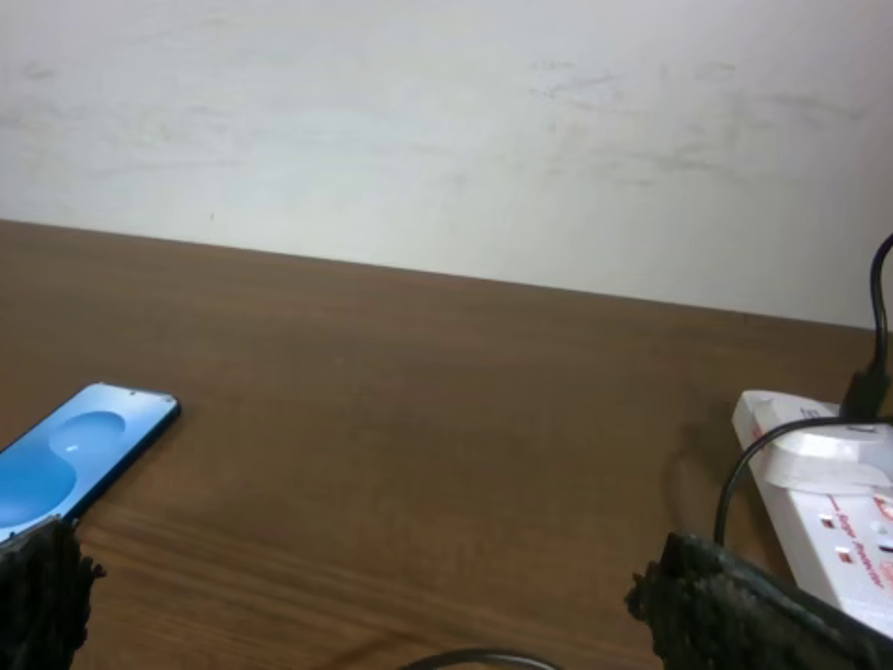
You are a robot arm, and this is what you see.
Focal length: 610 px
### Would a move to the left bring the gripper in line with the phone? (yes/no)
Yes

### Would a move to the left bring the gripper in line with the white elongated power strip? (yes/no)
No

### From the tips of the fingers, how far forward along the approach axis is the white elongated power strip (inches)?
5.4

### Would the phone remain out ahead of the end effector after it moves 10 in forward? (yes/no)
No

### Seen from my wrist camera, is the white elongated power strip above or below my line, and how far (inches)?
down by 5.6

